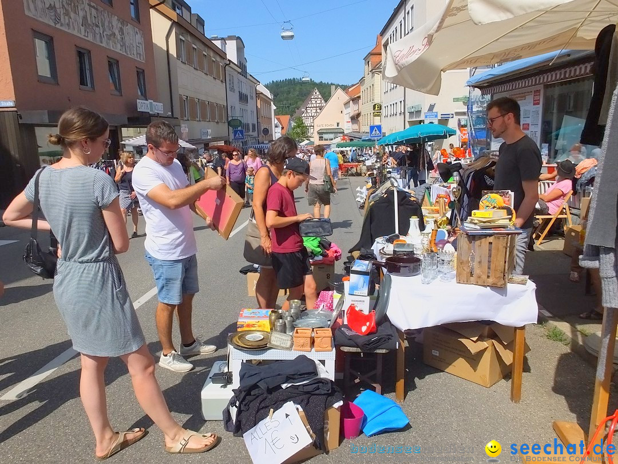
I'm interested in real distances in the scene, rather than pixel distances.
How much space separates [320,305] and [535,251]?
4429 millimetres

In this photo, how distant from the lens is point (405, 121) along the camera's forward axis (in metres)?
34.2

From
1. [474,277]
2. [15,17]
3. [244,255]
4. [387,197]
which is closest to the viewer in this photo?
[474,277]

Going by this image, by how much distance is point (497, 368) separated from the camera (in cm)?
348

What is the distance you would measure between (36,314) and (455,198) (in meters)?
4.91

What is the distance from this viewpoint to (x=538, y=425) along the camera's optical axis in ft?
9.75

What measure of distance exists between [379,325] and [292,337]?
2.20ft

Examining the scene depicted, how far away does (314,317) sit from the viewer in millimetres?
3496

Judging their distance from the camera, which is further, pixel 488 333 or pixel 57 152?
pixel 57 152

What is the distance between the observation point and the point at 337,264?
693 cm

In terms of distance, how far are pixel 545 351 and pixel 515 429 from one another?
4.19ft

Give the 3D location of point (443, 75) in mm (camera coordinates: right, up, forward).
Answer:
(7922, 9167, 26891)

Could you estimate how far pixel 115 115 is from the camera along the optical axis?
1767cm

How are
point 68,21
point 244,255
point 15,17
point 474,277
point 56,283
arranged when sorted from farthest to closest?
point 68,21 > point 15,17 > point 244,255 > point 474,277 > point 56,283

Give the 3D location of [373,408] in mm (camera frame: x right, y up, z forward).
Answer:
(427, -1171, 3035)

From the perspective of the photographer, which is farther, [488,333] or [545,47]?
[545,47]

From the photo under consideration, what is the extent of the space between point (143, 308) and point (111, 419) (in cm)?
237

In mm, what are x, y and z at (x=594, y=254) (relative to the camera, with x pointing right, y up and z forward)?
(1494, -118, 2391)

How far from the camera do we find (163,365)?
3.76 metres

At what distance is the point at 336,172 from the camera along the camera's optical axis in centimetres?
1335

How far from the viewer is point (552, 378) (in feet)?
11.6

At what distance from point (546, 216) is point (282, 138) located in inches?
208

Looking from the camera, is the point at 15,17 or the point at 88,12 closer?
the point at 15,17
